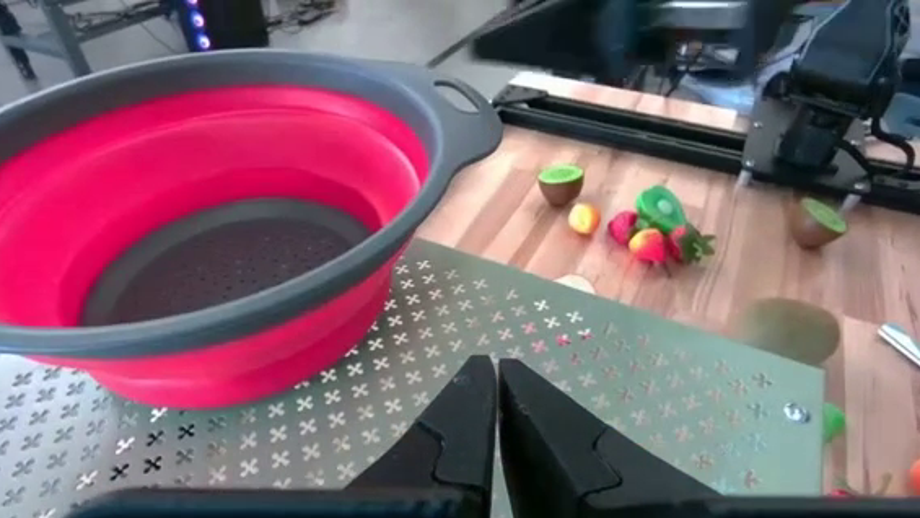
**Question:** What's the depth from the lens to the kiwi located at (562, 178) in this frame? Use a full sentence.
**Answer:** The kiwi located at (562, 178) appears at a camera distance of 55.0 cm.

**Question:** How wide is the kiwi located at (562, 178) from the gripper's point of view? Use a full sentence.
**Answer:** The estimated width of the kiwi located at (562, 178) is 4.4 cm.

